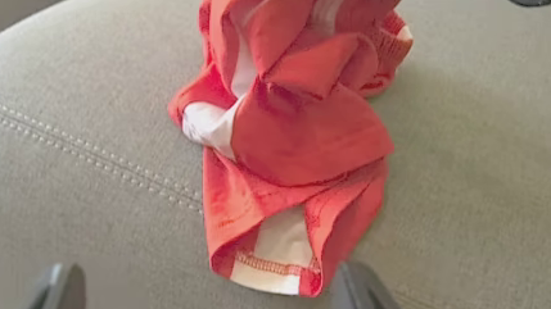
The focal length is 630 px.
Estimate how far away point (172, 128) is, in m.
0.390
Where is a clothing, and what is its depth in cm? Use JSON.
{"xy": [307, 44], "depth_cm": 34.8}
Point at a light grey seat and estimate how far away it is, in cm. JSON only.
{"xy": [529, 246], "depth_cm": 35.2}
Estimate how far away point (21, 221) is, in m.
0.410
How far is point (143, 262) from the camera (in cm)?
38.0
